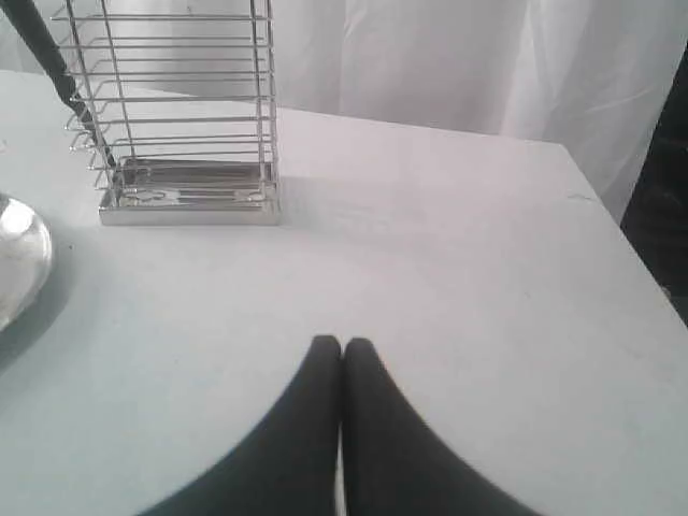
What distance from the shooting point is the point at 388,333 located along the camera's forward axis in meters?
0.38

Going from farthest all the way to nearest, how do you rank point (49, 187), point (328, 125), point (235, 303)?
1. point (328, 125)
2. point (49, 187)
3. point (235, 303)

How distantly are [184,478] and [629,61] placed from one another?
0.68 meters

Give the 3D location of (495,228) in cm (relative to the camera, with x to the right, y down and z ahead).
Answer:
(14.8, -0.6, 51.5)

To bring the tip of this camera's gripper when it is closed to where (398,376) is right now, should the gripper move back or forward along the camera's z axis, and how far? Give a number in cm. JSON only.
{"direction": "forward", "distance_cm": 22.8}

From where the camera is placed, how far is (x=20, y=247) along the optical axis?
16.69 inches

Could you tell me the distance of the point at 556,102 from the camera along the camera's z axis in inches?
27.71

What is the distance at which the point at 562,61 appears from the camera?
0.67 m

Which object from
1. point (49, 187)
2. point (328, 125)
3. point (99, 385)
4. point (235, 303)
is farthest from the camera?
point (328, 125)

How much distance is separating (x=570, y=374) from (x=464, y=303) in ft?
0.29

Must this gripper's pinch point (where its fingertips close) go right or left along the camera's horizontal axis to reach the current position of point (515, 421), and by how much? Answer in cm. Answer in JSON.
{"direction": "right", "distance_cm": 10.6}

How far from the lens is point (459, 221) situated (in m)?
0.52

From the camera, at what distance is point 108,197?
18.92 inches

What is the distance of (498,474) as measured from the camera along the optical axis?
29.5cm

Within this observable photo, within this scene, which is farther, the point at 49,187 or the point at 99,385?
the point at 49,187

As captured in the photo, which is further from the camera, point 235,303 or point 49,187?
point 49,187

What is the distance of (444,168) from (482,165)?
0.05 metres

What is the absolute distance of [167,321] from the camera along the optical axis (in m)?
0.37

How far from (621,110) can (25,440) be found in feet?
2.39

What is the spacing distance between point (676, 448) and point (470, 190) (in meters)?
0.32

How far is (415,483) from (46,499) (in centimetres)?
27.1

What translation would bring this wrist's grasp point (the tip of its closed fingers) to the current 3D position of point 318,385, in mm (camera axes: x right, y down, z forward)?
(-4, -6, -29)

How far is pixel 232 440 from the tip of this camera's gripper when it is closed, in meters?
0.21

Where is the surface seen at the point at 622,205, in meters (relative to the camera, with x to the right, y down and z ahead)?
(0.404, -0.041, 0.770)

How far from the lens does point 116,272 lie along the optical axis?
0.41 metres

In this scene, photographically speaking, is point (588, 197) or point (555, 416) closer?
point (555, 416)

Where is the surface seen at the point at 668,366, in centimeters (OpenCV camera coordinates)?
(22.9, 9.3, 37.6)
